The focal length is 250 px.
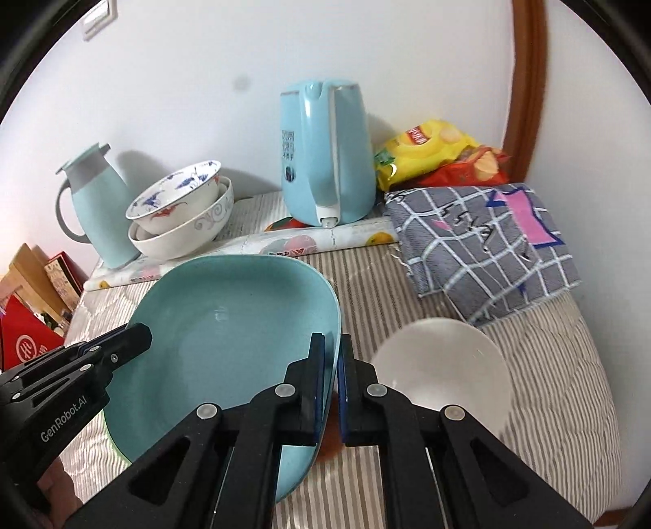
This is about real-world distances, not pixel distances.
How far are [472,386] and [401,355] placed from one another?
0.245 feet

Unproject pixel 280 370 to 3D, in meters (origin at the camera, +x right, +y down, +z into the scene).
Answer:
(-0.029, 0.053, 0.136)

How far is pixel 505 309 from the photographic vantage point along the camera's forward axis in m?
0.251

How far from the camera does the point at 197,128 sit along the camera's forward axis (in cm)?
34.7

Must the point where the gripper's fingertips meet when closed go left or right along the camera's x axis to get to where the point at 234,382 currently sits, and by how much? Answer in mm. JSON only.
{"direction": "left", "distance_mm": 59}

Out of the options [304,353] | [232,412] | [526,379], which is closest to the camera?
[232,412]

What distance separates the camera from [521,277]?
24.8 centimetres

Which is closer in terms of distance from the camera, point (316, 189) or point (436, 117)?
point (316, 189)

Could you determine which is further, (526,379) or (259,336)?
(526,379)

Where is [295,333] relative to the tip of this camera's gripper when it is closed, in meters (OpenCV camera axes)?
(-0.022, -0.004, 0.013)

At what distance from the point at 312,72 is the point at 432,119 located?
0.795 ft

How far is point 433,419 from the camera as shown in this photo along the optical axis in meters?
0.065

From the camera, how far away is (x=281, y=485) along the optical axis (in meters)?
0.084

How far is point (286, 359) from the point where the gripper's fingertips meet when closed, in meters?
0.030

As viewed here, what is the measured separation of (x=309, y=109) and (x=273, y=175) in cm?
25.7

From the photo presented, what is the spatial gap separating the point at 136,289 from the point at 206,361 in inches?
12.32

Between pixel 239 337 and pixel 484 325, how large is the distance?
0.255 m

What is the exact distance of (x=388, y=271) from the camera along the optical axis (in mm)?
311

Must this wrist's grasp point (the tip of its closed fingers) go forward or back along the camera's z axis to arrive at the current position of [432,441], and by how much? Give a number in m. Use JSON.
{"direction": "back", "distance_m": 0.070}

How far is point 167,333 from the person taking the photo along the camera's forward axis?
0.146 metres

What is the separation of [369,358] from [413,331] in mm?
65

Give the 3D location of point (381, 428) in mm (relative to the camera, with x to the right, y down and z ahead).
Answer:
(15, 44, 63)

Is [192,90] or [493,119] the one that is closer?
[192,90]

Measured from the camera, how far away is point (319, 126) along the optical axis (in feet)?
0.711

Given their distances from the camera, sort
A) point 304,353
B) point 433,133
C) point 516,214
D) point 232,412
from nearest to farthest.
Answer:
1. point 232,412
2. point 304,353
3. point 516,214
4. point 433,133

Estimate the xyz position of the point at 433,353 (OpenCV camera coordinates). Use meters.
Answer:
(0.090, 0.066, 0.200)

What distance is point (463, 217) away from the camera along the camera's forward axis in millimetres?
281
